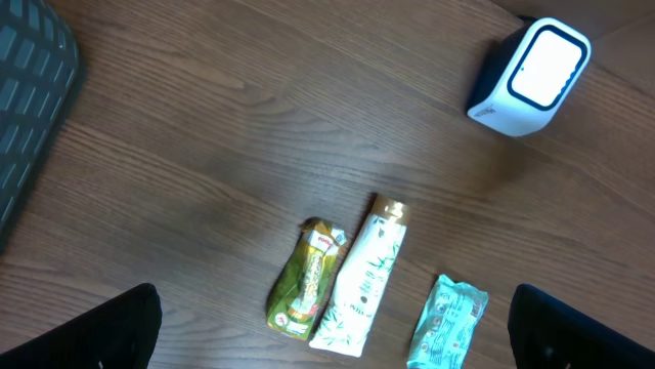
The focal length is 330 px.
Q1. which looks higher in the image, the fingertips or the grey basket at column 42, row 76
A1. the grey basket at column 42, row 76

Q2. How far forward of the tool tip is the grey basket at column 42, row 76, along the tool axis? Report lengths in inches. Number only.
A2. 9.6

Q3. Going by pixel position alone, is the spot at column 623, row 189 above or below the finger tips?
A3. above

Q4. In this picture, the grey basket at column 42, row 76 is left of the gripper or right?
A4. left

